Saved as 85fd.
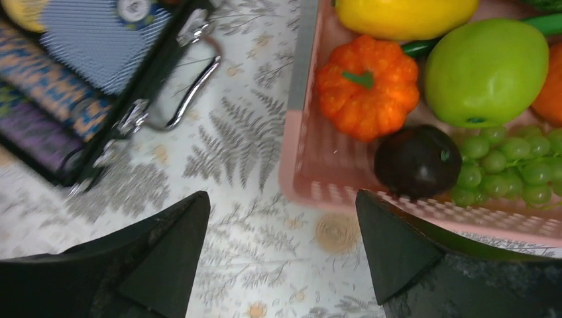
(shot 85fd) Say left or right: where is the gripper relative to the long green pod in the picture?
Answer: left
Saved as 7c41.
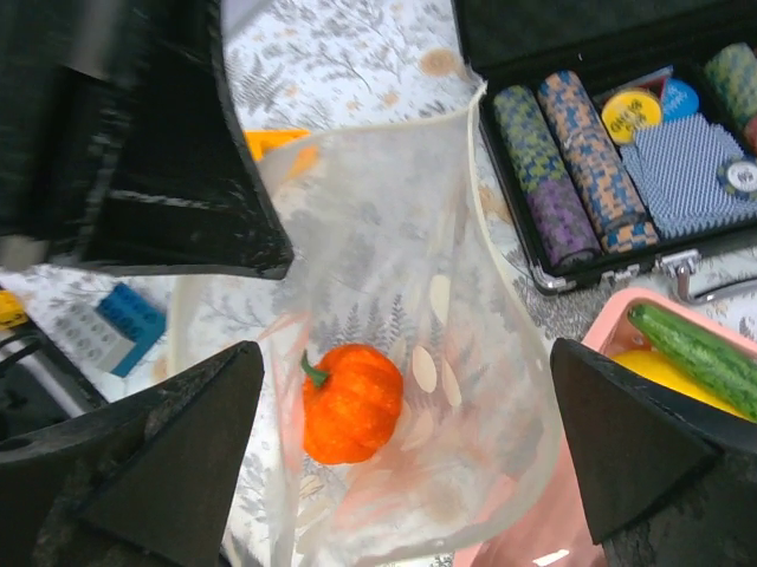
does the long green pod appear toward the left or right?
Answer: right
